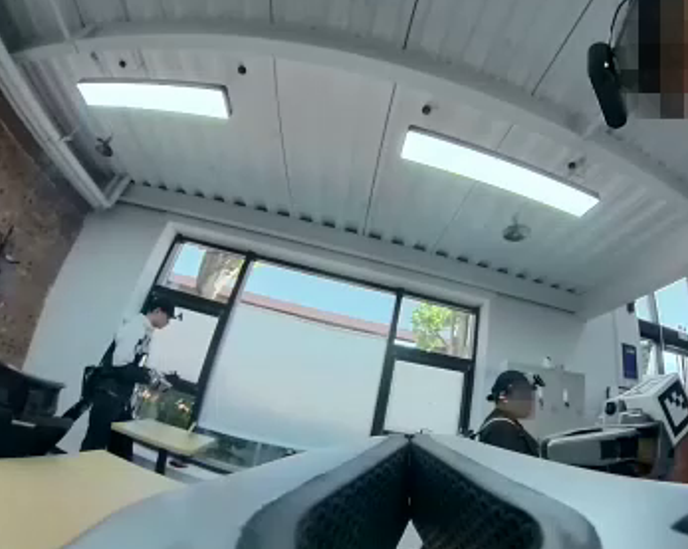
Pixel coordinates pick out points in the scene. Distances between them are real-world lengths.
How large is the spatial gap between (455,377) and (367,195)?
2.040 meters

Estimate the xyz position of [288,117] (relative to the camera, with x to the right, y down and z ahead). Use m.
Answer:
(-0.403, -1.065, 1.960)

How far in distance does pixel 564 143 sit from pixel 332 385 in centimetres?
273.8

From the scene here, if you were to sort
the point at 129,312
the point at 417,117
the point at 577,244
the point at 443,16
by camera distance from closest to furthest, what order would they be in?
1. the point at 443,16
2. the point at 417,117
3. the point at 577,244
4. the point at 129,312

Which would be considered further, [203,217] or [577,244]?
[203,217]

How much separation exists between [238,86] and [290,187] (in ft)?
3.250

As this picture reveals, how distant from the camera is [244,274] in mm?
3253

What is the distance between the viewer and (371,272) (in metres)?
3.062

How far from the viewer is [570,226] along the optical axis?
2014 millimetres

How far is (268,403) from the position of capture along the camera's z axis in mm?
2779

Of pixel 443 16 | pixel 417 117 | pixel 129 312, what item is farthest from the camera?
pixel 129 312

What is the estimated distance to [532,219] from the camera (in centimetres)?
210.1

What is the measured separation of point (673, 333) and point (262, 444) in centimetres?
605.4

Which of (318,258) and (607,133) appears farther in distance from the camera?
(318,258)

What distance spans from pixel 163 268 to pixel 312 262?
1.693 metres

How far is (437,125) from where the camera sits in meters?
1.692

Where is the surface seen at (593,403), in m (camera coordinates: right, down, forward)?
(2.727, 1.449, 2.438)

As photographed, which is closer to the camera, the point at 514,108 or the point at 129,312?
the point at 514,108

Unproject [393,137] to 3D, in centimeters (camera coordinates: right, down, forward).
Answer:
(30.5, -91.3, 188.3)

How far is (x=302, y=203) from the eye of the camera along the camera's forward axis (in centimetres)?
283.6

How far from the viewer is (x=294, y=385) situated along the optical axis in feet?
9.378

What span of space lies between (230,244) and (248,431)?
194.0cm

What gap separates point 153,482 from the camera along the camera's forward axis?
1.008 m
